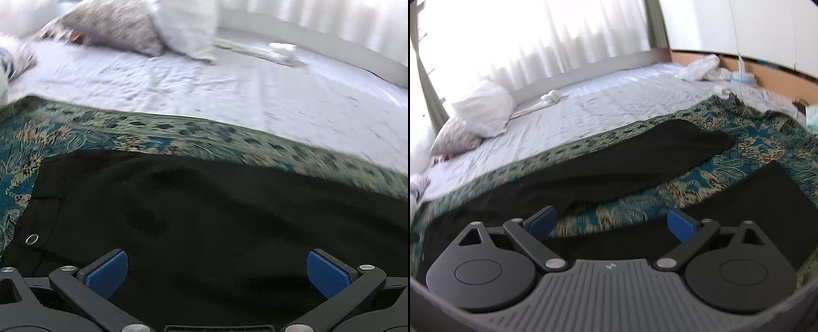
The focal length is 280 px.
- Along the viewing direction, how far away is the metal button located at (31, 239)?
[1] 80.7 centimeters
[2] 136.3 centimeters
[3] 28.3 centimeters
[4] 47.8 centimeters
- [3]
- Tell me the distance from the viewpoint to the surface at (372, 181).
[1] 36.9 centimeters
[2] 72.7 centimeters
[3] 51.8 centimeters
[4] 26.3 centimeters
- [3]
- Tell me which of the surface at (124, 195) and the surface at (235, 82) is more distant from the lens.
[1] the surface at (124, 195)
[2] the surface at (235, 82)
- [2]
- So how far away from us is the white sheet located at (220, 86) in this picture?
[1] 76.5 centimeters
[2] 36.8 centimeters
- [1]
- Let me know the depth of the surface at (334, 12).
[1] 128.5 centimeters
[2] 69.3 centimeters
- [1]
- Could you estimate how far the surface at (213, 232) is from the camera?
[1] 34.2 centimeters
[2] 74.4 centimeters
- [1]
- Does the surface at (38, 114) or the surface at (118, 100) sit farther from the camera?
[1] the surface at (118, 100)
[2] the surface at (38, 114)
- [1]
- Let me check the distance from the surface at (372, 181) to the white sheet located at (220, 86).
[1] 47.2 centimeters
[2] 32.5 centimeters
[3] 99.5 centimeters
[4] 68.5 centimeters
- [1]
